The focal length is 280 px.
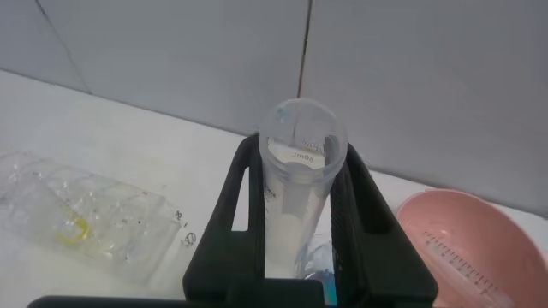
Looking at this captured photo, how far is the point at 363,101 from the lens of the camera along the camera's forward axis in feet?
1.14

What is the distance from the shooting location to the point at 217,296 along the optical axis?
65 millimetres

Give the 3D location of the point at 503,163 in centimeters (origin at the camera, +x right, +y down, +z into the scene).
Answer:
(29.5, 0.9, 35.0)

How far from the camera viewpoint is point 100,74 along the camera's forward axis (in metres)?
0.48

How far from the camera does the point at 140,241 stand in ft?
1.10

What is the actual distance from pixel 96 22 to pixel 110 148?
18.8 centimetres

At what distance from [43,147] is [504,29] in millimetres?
627

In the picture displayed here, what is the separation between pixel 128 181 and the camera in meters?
0.41

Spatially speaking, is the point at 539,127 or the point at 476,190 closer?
the point at 539,127

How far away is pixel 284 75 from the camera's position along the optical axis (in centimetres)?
35.9

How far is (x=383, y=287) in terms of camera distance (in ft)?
0.21

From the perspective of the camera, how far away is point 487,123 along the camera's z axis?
316mm

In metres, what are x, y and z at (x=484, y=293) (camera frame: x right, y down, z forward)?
(0.235, 0.151, 0.305)

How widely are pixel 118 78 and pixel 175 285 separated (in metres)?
0.35

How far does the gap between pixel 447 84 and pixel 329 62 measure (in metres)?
0.13

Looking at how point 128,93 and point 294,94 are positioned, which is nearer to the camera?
point 294,94

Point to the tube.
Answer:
(299, 171)

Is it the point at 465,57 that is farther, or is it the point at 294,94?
the point at 294,94
